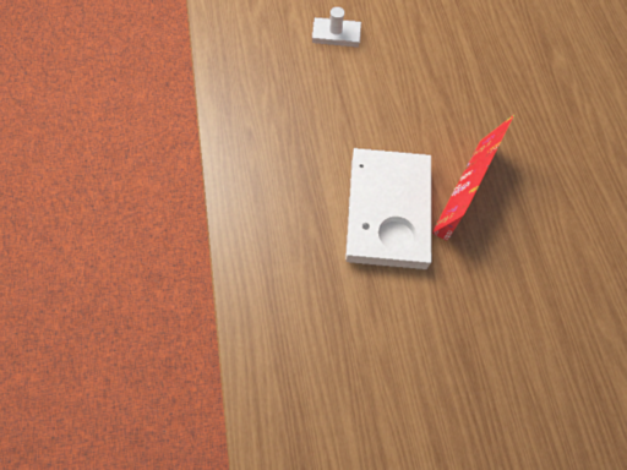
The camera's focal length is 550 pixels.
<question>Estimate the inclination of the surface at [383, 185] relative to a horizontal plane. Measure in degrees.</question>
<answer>0</answer>
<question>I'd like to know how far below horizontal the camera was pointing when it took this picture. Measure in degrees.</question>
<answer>66</answer>
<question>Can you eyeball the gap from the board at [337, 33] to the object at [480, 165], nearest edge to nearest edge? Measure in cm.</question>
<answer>20.4</answer>
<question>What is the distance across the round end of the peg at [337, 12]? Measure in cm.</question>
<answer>1.7</answer>
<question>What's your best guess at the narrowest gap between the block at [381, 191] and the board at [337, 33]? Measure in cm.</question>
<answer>17.2</answer>
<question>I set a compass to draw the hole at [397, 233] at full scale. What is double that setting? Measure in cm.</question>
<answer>4.2</answer>
